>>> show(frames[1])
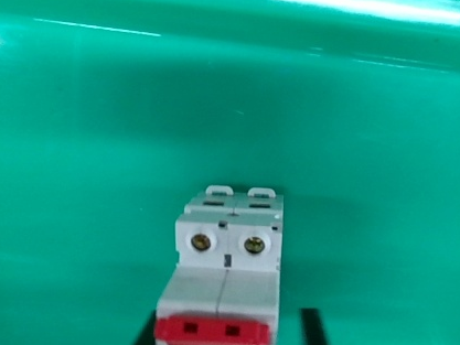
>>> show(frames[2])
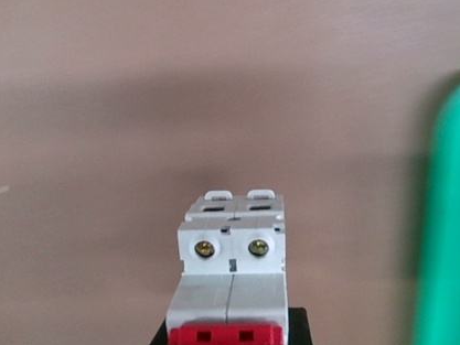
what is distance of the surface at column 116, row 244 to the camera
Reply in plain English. The depth is 11.4 inches.
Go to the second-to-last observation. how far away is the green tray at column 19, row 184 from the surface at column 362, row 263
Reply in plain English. About 6.0 inches apart.
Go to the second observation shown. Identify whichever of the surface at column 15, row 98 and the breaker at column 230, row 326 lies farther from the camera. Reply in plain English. I think the surface at column 15, row 98.
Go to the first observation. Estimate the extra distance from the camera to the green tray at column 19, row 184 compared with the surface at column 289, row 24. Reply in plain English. It's 1.8 inches farther away.
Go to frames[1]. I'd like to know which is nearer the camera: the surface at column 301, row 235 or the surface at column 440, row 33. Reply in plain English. Looks like the surface at column 440, row 33.
